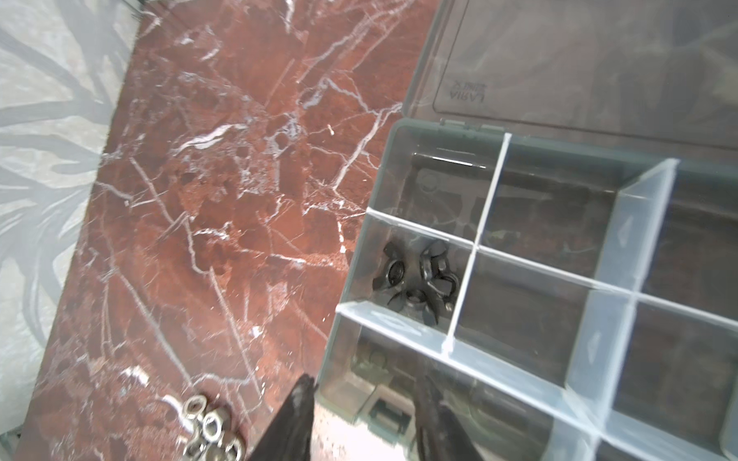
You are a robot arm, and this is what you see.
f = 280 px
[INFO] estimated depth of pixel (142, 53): 412 millimetres
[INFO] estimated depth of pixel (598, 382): 143 millimetres
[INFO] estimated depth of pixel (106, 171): 407 millimetres
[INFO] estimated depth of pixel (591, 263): 188 millimetres
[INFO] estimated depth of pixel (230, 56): 341 millimetres
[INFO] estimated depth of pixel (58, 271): 461 millimetres
